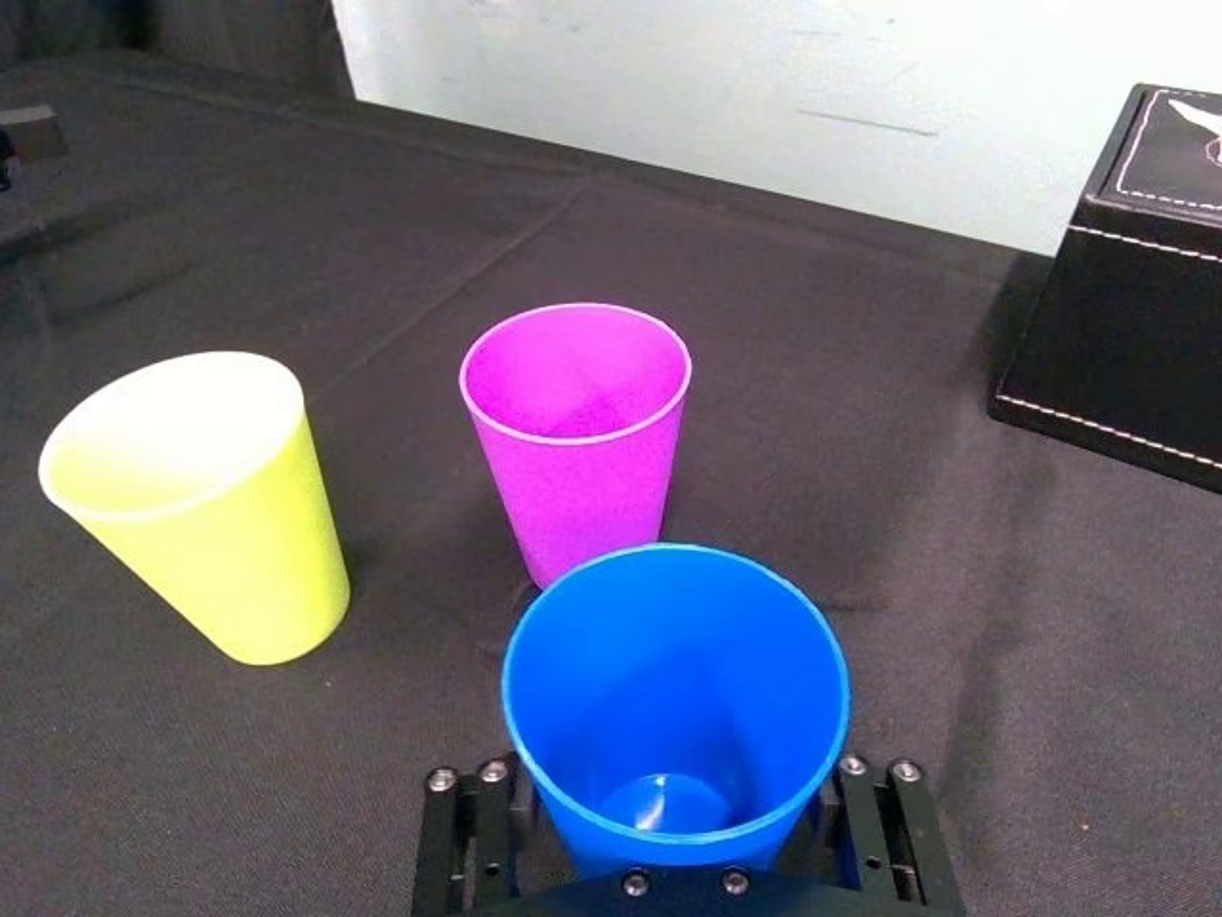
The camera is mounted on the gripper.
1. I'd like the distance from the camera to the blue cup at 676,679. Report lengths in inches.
6.9 inches.
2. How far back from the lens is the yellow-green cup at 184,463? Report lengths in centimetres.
22.3 centimetres.
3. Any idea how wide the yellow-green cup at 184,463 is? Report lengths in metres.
0.061 metres.
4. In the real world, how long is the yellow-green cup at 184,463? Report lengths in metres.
0.090 metres.
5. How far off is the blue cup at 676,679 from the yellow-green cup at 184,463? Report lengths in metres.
0.159 metres.
